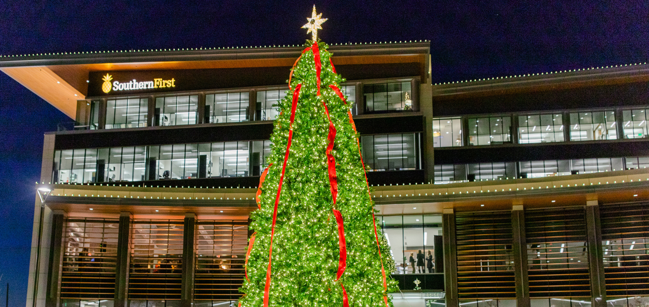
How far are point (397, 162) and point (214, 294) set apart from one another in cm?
1504

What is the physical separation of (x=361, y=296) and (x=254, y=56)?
3073 centimetres

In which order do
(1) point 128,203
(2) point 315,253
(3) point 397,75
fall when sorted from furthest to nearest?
(3) point 397,75 → (1) point 128,203 → (2) point 315,253

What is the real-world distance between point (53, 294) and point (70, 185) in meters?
6.34

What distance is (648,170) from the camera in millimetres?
28281

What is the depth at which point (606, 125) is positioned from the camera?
45.3 metres

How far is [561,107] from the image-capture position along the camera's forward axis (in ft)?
151

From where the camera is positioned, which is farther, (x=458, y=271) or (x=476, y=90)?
(x=476, y=90)

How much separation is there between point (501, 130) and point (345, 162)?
3629 cm

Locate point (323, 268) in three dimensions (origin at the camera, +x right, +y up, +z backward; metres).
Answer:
(-0.03, -2.61, -13.34)

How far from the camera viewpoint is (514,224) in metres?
31.4

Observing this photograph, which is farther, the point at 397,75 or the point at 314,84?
the point at 397,75

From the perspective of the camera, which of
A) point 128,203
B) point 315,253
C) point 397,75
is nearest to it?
point 315,253

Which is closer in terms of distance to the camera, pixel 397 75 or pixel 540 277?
pixel 540 277

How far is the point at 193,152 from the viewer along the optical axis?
140 ft

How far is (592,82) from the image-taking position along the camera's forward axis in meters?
45.3

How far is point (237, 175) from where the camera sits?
4206 centimetres

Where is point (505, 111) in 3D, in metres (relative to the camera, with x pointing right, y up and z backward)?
(14.64, 3.44, -47.47)

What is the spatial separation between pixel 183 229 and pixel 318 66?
2232 cm

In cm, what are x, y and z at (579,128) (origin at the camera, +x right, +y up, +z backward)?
(1999, 197, -4588)

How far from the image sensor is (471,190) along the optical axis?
31.3m

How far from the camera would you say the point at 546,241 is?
32.0 metres

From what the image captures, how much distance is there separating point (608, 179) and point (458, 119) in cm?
2003
